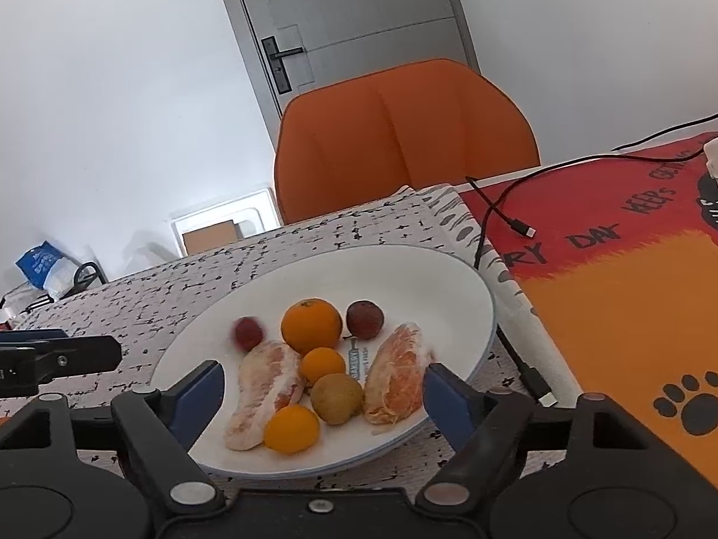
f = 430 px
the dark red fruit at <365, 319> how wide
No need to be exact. Approximately 25 millimetres.
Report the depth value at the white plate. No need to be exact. Approximately 275 millimetres.
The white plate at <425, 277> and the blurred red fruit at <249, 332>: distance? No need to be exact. Approximately 122 millimetres.
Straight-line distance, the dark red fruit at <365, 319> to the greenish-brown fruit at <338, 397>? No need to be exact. Approximately 71 millimetres.
